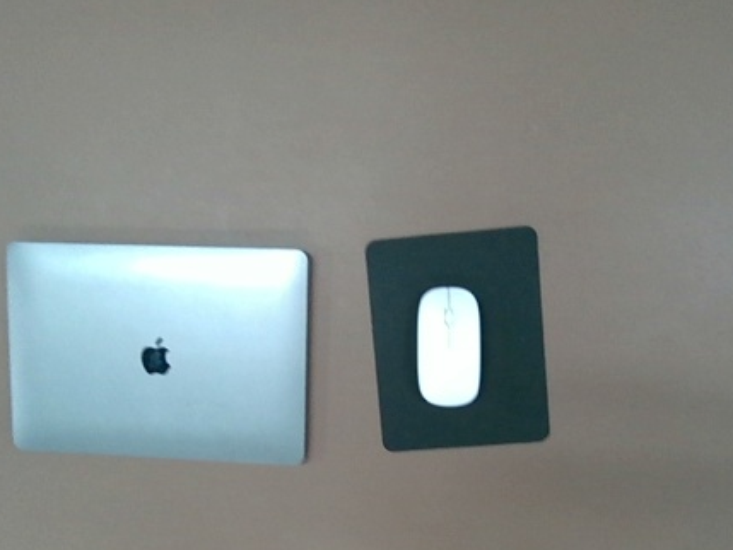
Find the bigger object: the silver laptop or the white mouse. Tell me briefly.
my pick is the silver laptop
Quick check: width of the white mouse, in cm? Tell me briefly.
6.0 cm wide.
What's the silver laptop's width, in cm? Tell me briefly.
Roughly 21.0 cm.
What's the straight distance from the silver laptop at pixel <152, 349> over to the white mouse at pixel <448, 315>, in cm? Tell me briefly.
Best guess: 29.3 cm.
